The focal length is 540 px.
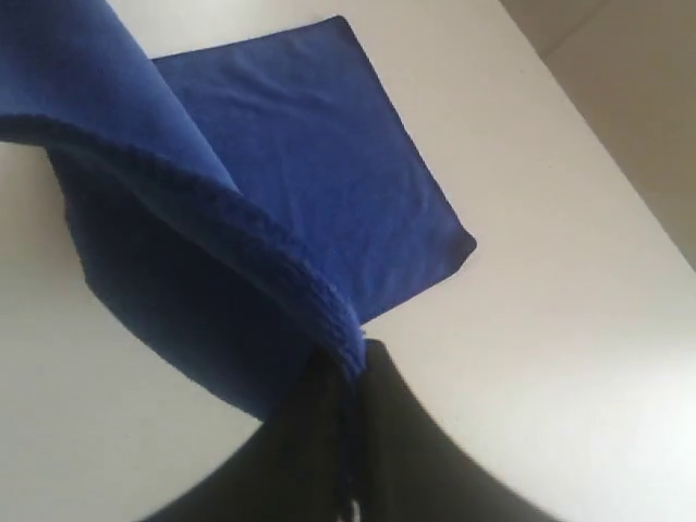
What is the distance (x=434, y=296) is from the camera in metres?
0.508

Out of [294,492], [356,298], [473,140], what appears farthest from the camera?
[473,140]

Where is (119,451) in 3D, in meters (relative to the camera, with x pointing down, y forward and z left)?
(0.132, 0.382, 0.159)

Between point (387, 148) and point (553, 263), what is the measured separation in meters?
0.215

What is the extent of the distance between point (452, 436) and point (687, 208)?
424mm

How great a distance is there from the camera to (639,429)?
0.548 metres

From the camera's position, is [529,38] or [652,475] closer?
[652,475]

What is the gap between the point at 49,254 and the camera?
400 mm

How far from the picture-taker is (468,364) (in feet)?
1.643

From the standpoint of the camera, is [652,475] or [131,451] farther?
[652,475]

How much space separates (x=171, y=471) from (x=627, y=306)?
48.3cm

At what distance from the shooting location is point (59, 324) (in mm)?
390

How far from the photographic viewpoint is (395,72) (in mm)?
570

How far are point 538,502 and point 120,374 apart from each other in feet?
1.205

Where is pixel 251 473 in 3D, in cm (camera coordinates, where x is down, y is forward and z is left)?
(2.7, 6.9, 1.2)

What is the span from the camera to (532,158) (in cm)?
60.4

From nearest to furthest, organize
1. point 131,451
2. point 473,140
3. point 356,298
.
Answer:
point 131,451, point 356,298, point 473,140

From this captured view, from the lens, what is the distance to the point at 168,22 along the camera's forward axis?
1.608 ft

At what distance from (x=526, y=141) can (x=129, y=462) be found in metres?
0.504

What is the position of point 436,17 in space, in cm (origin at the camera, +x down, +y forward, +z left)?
(-28.2, 61.5, -10.2)

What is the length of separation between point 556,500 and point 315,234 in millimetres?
319

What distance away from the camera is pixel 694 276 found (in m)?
0.642

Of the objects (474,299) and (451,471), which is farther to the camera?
(474,299)
